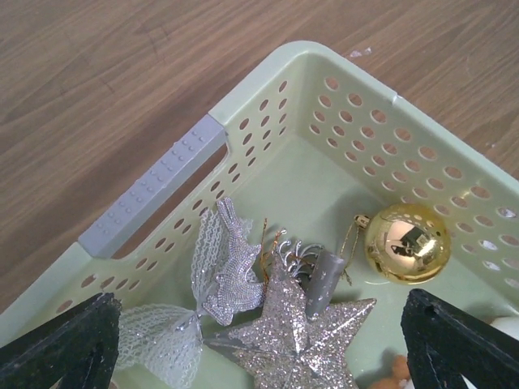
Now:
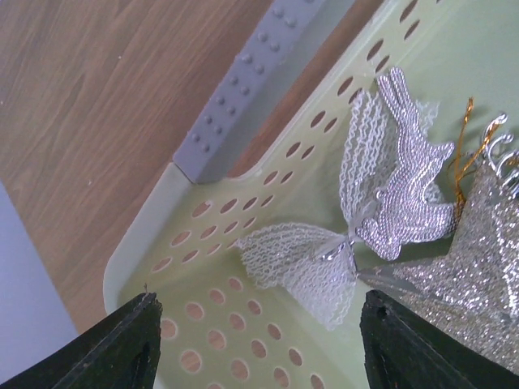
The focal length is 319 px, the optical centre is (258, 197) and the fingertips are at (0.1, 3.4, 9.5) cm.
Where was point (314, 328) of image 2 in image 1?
out of view
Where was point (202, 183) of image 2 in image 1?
[97, 258]
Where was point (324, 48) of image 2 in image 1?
[186, 182]
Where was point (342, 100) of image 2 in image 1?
[195, 213]
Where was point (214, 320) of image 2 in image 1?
out of view
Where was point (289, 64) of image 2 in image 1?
[167, 189]
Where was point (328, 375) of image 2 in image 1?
out of view
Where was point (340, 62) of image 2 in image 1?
[194, 191]
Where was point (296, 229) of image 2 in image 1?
[155, 310]
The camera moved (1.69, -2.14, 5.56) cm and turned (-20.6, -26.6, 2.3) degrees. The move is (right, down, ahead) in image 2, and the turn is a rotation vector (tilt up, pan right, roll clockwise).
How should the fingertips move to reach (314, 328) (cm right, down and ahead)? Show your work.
Match in image 1: out of view, so can't triangulate
Depth ≈ 15.6 cm
Right of the camera = (x - centre x) · depth / focal length = (314 - 258) · 15.6 / 319 = 2.7 cm
Down from the camera = (y - centre y) · depth / focal length = (328 - 197) · 15.6 / 319 = 6.4 cm
Offset = (right, down, depth) - fingertips = (2.7, 6.4, 15.6) - (0.1, 3.4, 9.5) = (2.6, 3.0, 6.1) cm
Would the fingertips close on that exact spot? no
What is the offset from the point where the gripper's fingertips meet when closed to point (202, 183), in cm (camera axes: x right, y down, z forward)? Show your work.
Match in image 1: (97, 258)
Lens distortion: small
Corrected for the turn = (97, 258) rotated by (20.6, 26.6, -2.3) degrees = (259, 143)
Disparity in x = 259 - 202 = 57 px
Pixels from centre = 259 - 258 = 1 px
Depth = (focal length · move right - pixels from centre · move ahead) / disparity = (319 · 1.69 - 1 · 5.56) / 57 = (539.11 - 5.56) / 57 = 533.55 / 57 = 9.4 cm
Right of the camera = (x - centre x) · depth / focal length = (202 - 258) · 9.4 / 319 = -1.7 cm
Down from the camera = (y - centre y) · depth / focal length = (183 - 197) · 9.4 / 319 = -0.4 cm
Offset = (right, down, depth) - fingertips = (-1.7, -0.4, 9.4) - (0.1, 3.4, 9.5) = (-1.8, -3.8, -0.1) cm
Would the fingertips close on that exact spot? no
